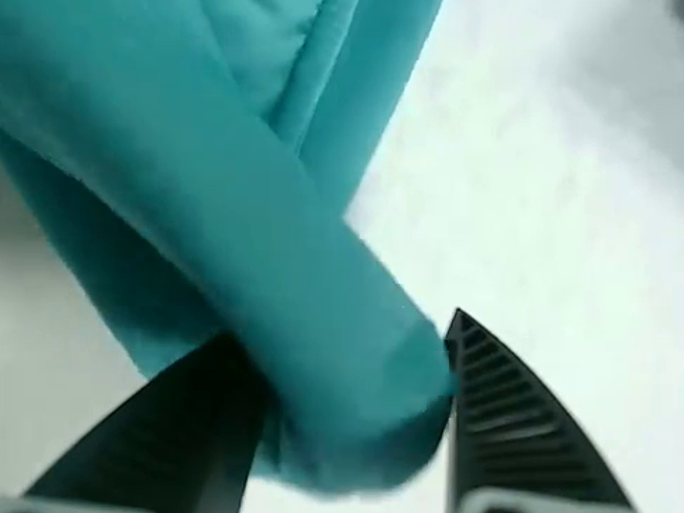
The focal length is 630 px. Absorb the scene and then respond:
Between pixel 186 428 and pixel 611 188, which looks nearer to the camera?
pixel 186 428

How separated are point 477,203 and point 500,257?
0.053 feet

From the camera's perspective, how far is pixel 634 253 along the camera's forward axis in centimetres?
18.0

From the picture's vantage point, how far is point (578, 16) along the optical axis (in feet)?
0.534

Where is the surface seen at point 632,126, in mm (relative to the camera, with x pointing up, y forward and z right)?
(35, 173, 77)

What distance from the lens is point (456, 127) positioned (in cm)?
15.9

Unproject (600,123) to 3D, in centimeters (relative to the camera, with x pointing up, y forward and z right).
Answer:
(3.5, 17.0, 6.8)

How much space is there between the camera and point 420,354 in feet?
0.369

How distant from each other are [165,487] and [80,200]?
0.065 metres

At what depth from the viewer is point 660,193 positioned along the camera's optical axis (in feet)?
0.587

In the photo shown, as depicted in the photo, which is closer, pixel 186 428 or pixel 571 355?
pixel 186 428

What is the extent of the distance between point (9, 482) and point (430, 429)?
0.098 meters

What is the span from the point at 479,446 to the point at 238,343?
1.86 inches

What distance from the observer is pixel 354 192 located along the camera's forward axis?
0.151m

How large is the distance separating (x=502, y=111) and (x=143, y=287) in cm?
9.7

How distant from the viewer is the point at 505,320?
0.565ft

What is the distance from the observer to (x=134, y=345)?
13.4cm

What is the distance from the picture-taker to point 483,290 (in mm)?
169

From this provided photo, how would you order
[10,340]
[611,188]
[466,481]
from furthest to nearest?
[611,188]
[10,340]
[466,481]

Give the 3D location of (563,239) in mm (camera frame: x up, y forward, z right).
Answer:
(5, 173, 59)

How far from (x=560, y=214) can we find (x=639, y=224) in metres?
0.025

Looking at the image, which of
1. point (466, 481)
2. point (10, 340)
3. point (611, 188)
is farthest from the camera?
point (611, 188)

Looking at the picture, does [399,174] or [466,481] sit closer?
[466,481]
